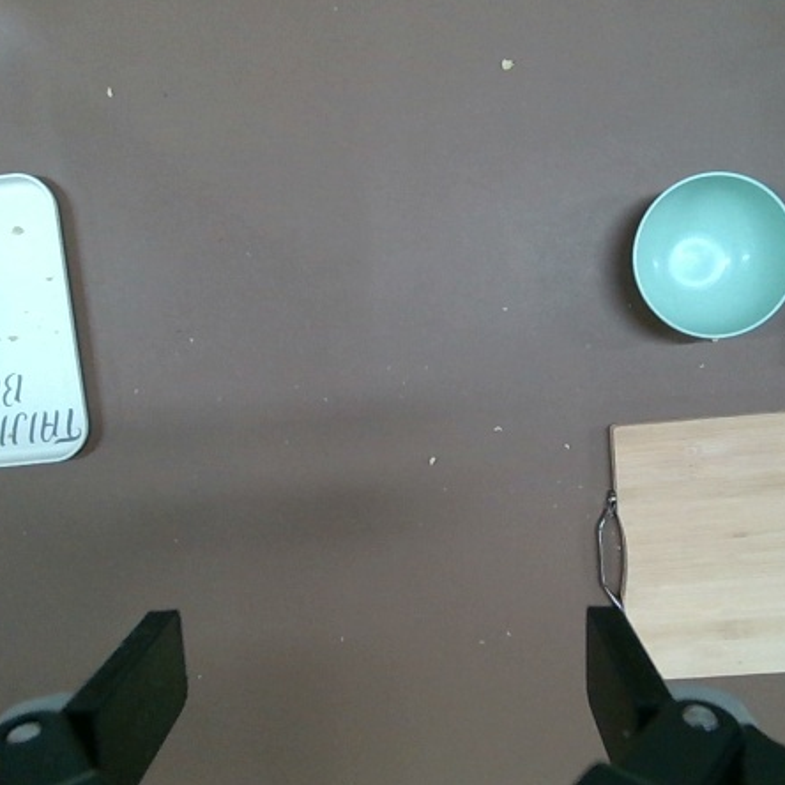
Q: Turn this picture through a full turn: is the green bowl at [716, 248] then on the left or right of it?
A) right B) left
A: A
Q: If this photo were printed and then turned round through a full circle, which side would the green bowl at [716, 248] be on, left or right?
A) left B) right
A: B
